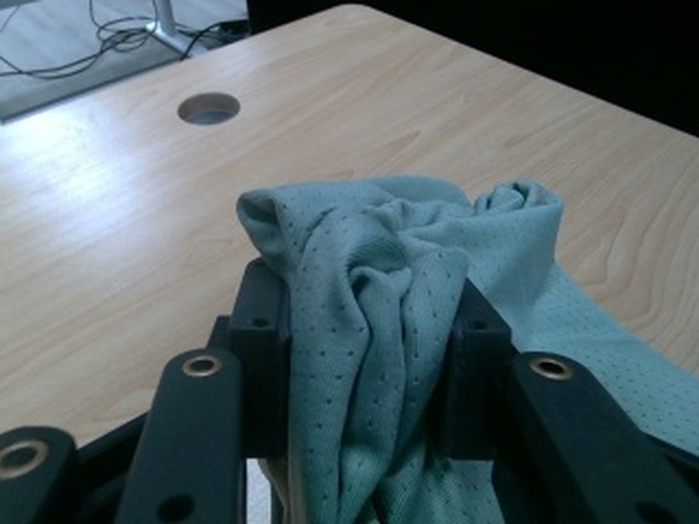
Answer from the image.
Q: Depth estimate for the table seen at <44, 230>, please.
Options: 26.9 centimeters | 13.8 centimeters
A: 26.9 centimeters
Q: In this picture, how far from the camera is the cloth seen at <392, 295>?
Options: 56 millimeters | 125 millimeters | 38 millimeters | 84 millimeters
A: 84 millimeters
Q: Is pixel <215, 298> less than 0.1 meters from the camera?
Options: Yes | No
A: No
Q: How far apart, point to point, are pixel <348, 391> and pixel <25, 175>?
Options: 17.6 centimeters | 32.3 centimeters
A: 32.3 centimeters
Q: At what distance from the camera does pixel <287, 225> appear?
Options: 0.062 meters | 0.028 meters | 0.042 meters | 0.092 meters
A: 0.092 meters
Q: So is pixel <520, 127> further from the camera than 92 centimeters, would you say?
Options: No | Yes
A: No
